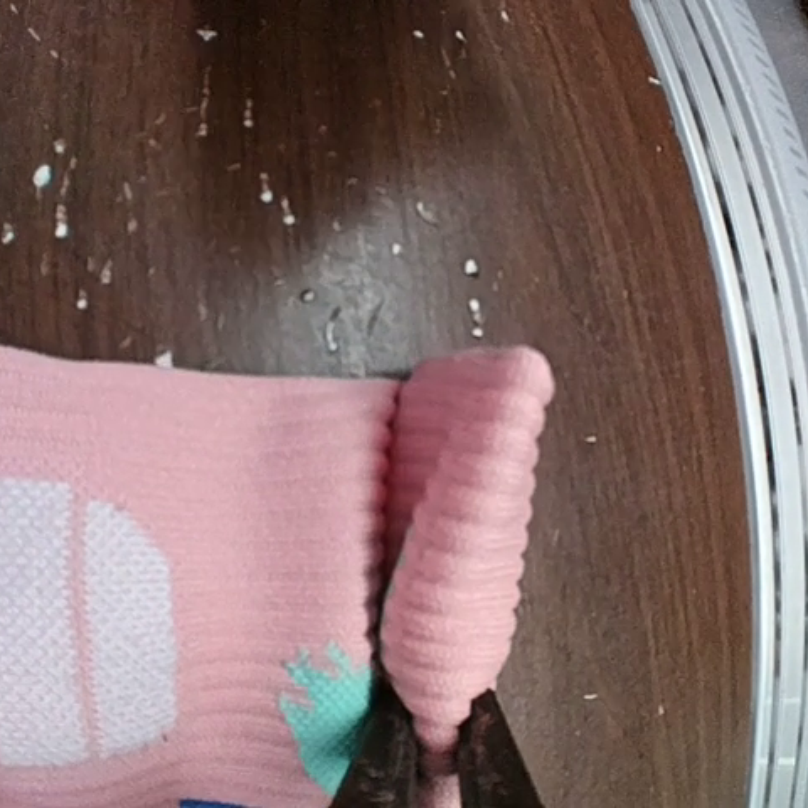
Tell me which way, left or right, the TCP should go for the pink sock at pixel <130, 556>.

The answer is left.

